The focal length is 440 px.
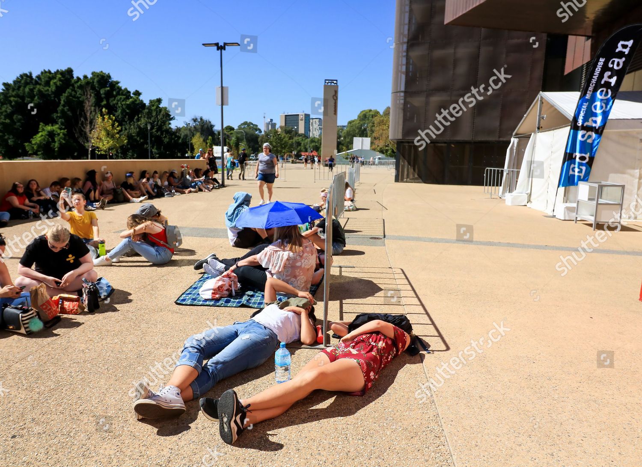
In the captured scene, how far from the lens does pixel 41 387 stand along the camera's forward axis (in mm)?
3445

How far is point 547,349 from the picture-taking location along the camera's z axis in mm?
4359

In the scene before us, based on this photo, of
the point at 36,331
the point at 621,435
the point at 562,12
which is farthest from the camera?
the point at 562,12

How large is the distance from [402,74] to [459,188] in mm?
7982

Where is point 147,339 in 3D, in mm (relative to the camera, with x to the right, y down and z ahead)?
(-1701, 1038, 4336)

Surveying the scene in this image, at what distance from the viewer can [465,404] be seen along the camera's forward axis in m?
3.36

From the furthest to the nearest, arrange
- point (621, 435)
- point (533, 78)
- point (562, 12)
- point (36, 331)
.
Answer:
point (533, 78), point (562, 12), point (36, 331), point (621, 435)

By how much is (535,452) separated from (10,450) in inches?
129

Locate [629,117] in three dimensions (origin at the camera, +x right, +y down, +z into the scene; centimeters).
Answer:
(829, -311, 1191)

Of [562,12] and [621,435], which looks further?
[562,12]

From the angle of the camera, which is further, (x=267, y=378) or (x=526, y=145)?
(x=526, y=145)

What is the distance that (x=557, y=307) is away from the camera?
560 centimetres

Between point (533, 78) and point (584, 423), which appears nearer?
point (584, 423)

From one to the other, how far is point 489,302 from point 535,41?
959 inches

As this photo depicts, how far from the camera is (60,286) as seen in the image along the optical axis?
16.7ft

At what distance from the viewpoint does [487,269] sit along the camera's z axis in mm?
7289

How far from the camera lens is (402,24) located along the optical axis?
1049 inches

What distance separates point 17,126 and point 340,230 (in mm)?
54481

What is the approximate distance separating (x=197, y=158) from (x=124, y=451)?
26681 millimetres

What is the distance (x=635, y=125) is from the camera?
38.6 ft

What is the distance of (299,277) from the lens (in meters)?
5.04

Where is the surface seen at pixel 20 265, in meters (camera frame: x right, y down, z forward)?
(-3.32, 0.35, 4.90)

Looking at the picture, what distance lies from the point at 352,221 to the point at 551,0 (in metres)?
11.7
